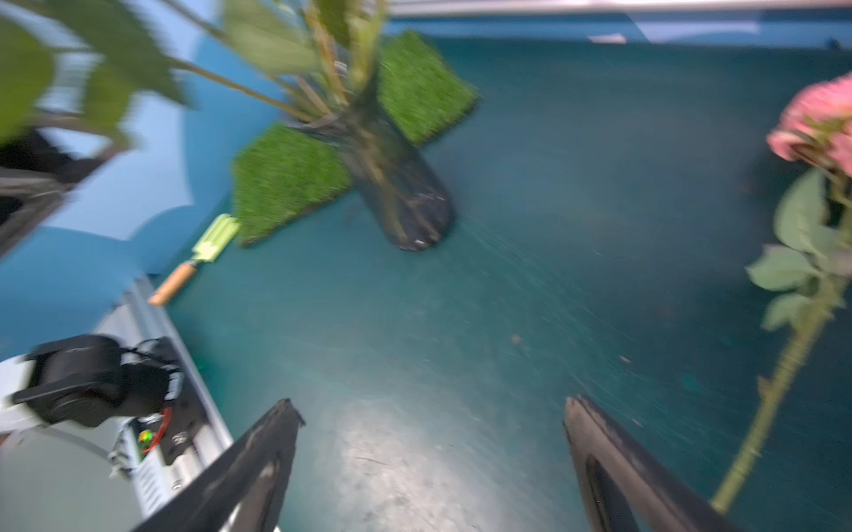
Taken left-right from the claw, the vase seen at (404, 193) is located 1.0 in to the left.
The straight-line distance between the gripper tips and the stem seen at (764, 422) is 11.6 in.
The gripper's remaining advance to be level with the vase seen at (404, 193) is 10.6 in.
